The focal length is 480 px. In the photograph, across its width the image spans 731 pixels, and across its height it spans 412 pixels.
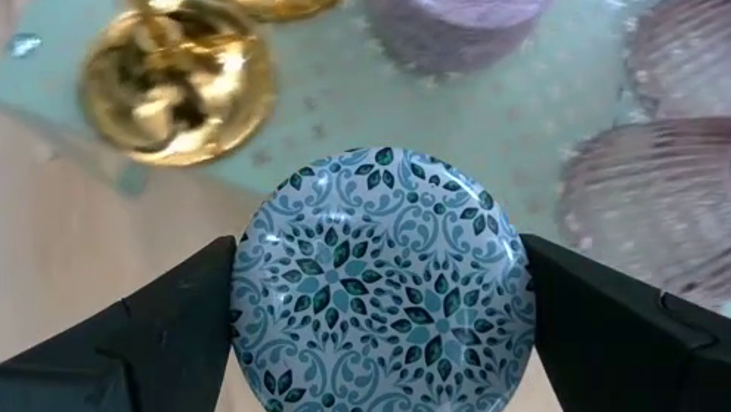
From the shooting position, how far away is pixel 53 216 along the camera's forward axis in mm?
280

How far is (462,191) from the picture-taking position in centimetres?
9.7

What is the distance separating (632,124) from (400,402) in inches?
5.84

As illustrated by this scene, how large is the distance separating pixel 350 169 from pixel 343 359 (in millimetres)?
36

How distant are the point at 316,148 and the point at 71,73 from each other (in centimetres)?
9.1

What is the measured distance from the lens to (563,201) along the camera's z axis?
173mm

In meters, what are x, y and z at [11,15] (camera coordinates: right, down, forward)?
(-0.239, -0.128, 0.303)

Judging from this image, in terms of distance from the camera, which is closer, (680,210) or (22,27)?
(680,210)

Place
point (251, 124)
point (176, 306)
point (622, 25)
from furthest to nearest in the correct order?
point (622, 25) → point (251, 124) → point (176, 306)

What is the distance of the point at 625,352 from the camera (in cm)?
7.4

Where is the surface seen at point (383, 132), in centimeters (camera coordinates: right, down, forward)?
(0.6, -2.7, 17.2)

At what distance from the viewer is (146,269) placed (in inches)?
11.03

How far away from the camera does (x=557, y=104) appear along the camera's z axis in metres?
0.182

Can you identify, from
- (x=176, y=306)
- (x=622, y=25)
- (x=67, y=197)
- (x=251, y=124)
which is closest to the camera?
(x=176, y=306)

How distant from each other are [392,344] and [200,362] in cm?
3.4

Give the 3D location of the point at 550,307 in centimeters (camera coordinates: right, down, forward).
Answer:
(3.5, 1.9, 9.3)

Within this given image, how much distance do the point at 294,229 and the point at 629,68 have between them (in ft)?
0.529

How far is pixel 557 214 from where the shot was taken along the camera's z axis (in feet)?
0.564

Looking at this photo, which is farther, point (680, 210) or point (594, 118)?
point (594, 118)

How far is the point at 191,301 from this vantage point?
76 mm

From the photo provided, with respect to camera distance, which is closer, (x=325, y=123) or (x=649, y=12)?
(x=325, y=123)

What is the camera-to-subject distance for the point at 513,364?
92 mm
